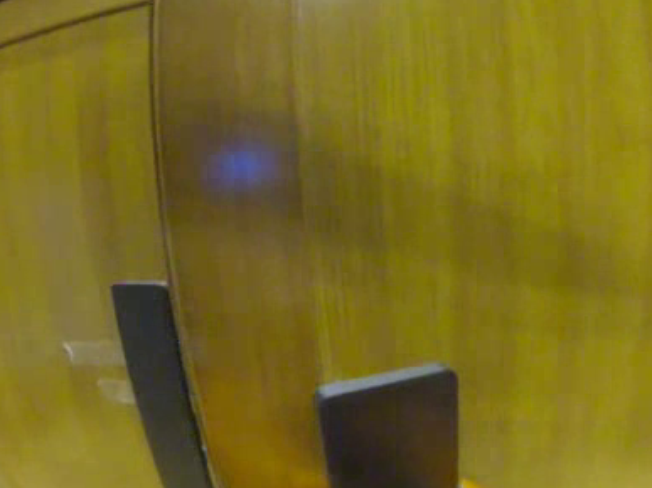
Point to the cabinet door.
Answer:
(496, 170)

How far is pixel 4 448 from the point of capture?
32.7 cm

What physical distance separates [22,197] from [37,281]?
0.056 m

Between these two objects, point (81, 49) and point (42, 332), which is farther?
point (42, 332)

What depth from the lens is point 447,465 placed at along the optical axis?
113mm

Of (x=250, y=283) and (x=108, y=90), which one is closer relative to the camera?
(x=250, y=283)

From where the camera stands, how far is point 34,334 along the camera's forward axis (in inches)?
11.61

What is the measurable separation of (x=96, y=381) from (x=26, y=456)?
0.124 m

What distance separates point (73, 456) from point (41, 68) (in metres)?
0.280

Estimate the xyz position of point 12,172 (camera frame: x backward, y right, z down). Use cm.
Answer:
(-27.4, -18.3, -5.0)

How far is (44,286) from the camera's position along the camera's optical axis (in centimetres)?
28.6

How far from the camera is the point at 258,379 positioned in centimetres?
14.6

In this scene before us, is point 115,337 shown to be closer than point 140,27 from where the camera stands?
No

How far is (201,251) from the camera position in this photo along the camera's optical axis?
5.52 inches

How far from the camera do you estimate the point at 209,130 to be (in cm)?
13.5

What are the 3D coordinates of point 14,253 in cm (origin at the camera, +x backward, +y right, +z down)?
(-28.4, -18.7, 0.2)

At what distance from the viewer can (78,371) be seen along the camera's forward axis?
0.968 ft
